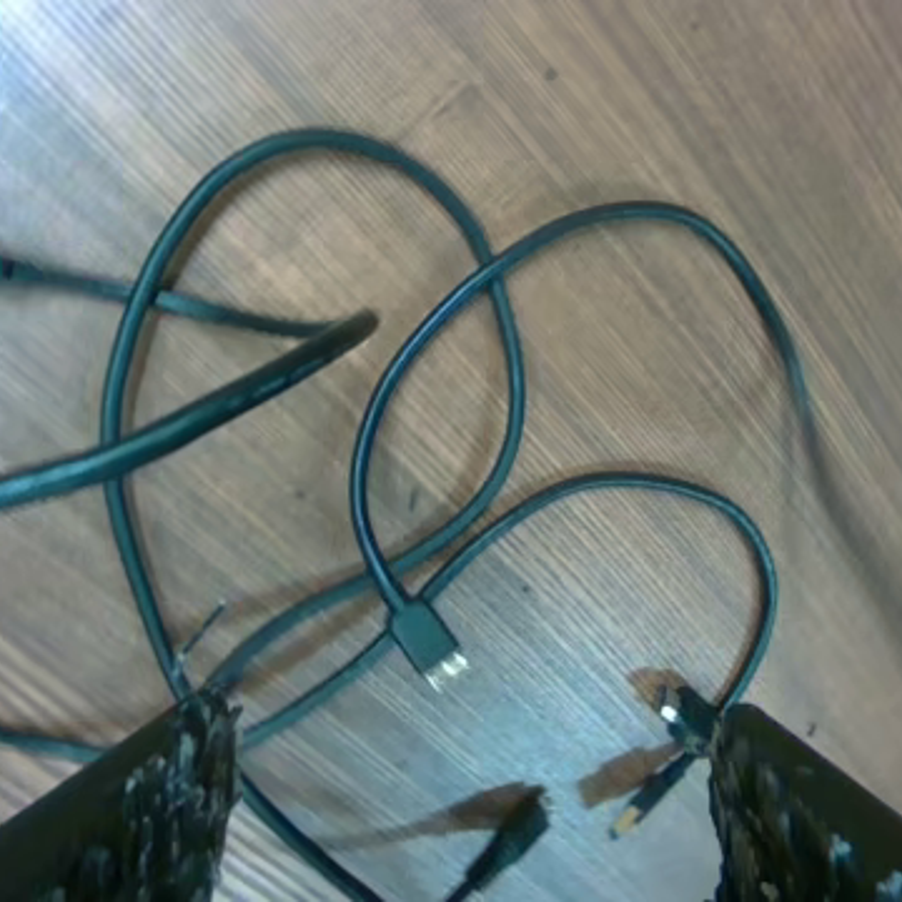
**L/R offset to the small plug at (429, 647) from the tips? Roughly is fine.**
Left: 2 centimeters.

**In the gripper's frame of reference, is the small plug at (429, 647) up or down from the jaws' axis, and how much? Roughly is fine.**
Down: 11 centimeters.

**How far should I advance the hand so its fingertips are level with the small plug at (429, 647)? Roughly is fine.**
15 centimeters.

